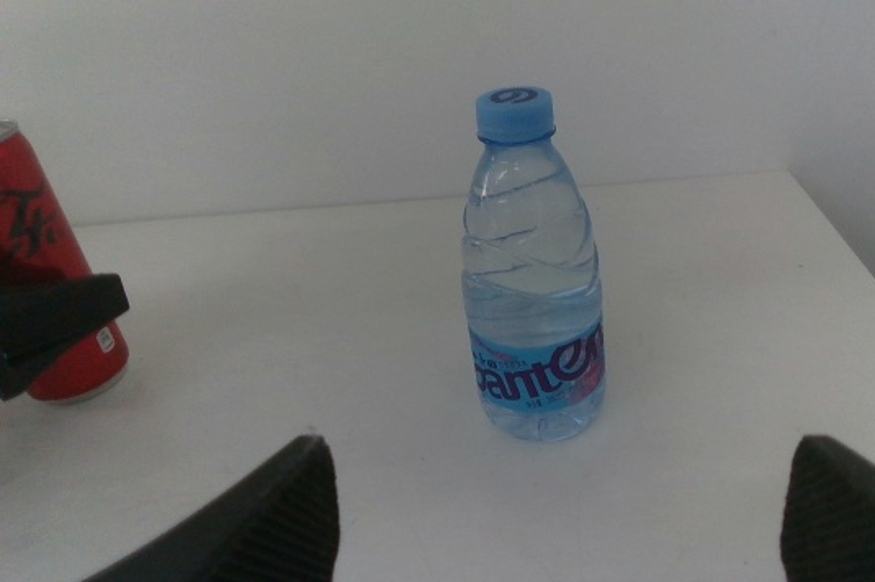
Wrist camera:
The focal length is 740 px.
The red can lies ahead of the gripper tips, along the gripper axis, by 26.6 cm.
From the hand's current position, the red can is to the left.
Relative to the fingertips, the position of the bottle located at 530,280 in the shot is higher.
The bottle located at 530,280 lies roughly 20.4 cm from the fingertips.
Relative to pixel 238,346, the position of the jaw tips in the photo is lower.
